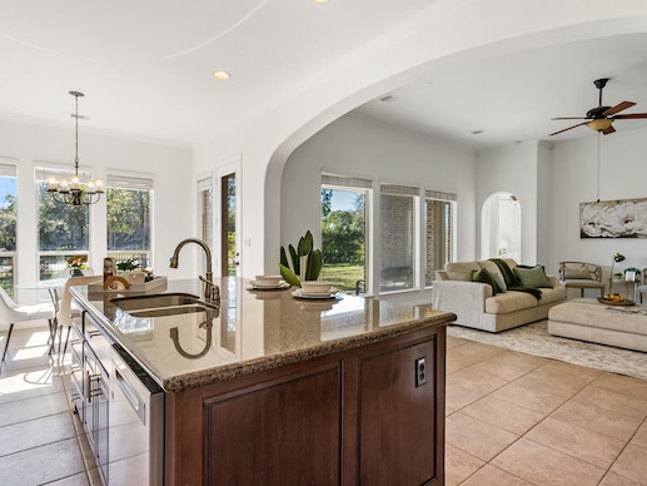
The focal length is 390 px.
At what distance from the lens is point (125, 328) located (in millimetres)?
1357

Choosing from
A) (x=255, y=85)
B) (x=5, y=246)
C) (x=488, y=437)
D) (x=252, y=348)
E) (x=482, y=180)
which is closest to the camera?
(x=252, y=348)

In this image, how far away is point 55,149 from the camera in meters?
5.16

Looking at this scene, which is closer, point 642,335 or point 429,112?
point 642,335

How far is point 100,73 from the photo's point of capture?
360 cm

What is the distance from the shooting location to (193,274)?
21.4 feet

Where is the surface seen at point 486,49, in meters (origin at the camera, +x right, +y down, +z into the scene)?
(1.05, -1.26, 2.50)

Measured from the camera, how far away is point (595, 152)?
22.5 feet

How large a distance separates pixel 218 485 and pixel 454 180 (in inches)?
279

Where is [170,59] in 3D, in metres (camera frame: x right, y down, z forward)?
(-1.36, -1.63, 3.36)

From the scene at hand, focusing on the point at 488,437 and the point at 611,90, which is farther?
the point at 611,90

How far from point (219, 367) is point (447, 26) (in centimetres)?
268

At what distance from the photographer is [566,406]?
2.81 meters

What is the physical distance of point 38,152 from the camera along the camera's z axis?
5.04 metres

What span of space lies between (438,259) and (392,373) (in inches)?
237

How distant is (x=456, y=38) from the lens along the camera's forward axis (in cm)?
258

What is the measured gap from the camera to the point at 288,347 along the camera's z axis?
3.73ft

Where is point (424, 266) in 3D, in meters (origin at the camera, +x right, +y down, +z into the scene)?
(1.77, 0.40, 6.82)

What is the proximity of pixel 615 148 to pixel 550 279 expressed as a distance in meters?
2.75

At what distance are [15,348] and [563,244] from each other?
845 cm

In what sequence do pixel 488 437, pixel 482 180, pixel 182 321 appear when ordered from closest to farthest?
pixel 182 321, pixel 488 437, pixel 482 180

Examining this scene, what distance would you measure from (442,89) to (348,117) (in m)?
1.41

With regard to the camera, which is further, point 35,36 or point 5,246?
point 5,246
